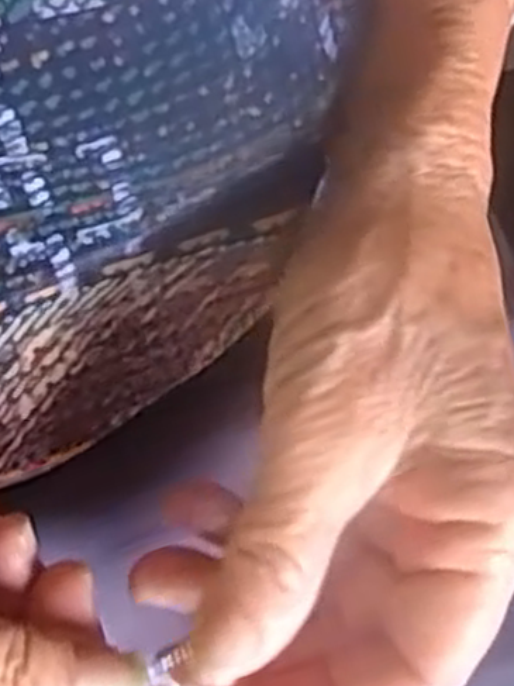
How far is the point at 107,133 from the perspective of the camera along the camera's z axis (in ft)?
0.69

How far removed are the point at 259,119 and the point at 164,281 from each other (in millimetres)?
54

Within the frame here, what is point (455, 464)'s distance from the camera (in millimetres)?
216

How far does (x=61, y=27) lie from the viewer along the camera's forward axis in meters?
0.19

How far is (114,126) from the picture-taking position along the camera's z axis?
20.9cm

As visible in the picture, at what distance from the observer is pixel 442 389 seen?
0.709ft

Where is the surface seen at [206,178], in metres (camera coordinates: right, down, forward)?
(-0.011, -0.035, 0.232)

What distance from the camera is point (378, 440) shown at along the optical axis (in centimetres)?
21.7

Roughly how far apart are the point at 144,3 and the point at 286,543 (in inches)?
4.15

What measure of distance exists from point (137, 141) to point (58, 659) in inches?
4.06

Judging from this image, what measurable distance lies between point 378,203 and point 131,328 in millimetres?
75

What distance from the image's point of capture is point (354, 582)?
9.40 inches

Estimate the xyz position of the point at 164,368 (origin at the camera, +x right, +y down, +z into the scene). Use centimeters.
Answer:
(-2.3, 0.6, 27.3)

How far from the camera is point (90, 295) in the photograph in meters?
0.26

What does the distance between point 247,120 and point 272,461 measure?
0.07 meters

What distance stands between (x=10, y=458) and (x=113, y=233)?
67 millimetres

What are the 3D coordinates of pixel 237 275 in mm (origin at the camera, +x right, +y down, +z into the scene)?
(-5, -17, 268)

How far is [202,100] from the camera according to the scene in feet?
0.70
